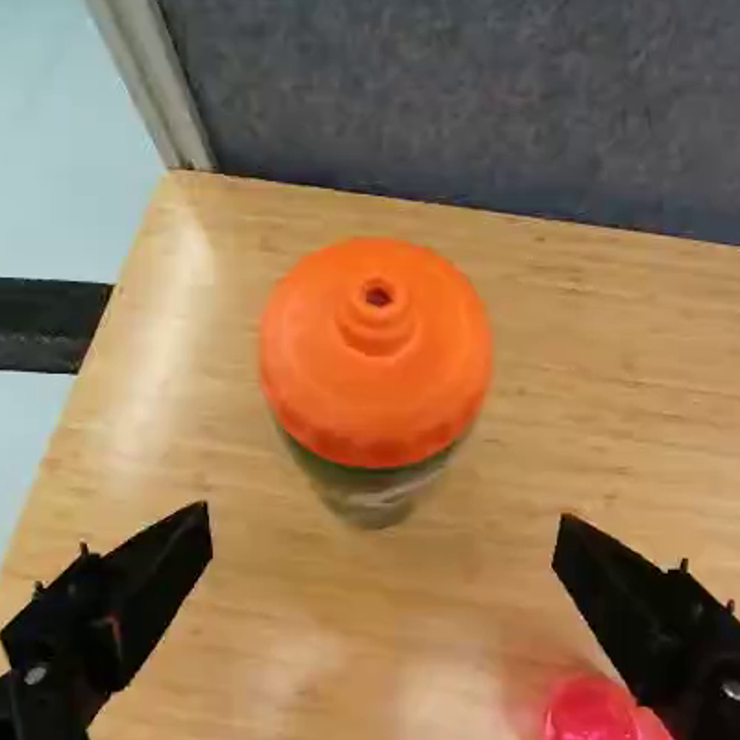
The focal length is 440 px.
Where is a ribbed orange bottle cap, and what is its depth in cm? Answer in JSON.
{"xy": [374, 343], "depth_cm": 11.2}
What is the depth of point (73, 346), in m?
1.143
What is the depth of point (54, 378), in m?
1.118
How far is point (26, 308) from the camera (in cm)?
117.9
